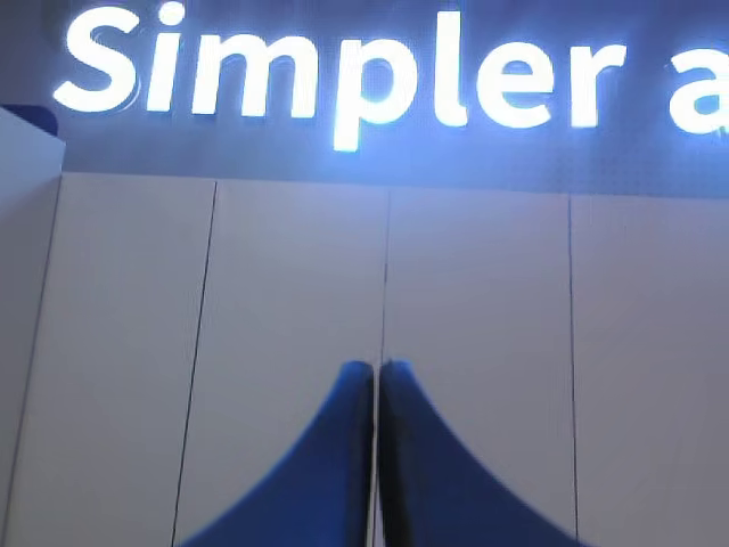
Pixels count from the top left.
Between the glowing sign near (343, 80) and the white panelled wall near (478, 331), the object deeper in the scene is the glowing sign.
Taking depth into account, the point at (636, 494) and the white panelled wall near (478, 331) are 16.6 inches apart.
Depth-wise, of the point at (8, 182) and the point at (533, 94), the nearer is the point at (8, 182).
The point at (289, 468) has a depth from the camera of 3.1 inches.
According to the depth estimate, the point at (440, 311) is 46.1 inches from the camera.
